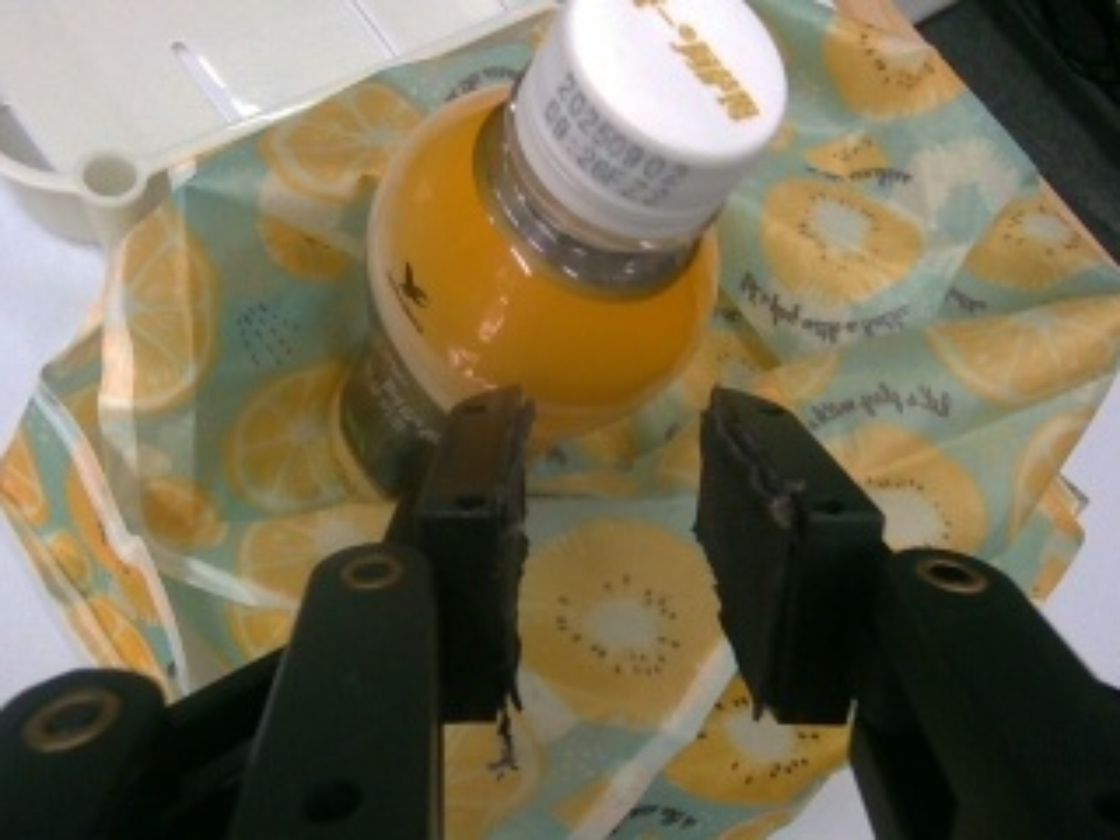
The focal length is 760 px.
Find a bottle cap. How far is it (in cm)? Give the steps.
Pixel: (649, 110)
Edges: (516, 120), (778, 120)
Span in pixels = 778 − 516 = 262 px
Actual span ≈ 2.8 cm
Distance = focal length × actual span ÷ span in pixels = 760 × 2.8 ÷ 262 = 8.1 cm
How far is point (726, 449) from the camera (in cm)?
9.4
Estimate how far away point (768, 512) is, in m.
0.080
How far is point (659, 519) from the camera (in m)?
0.172
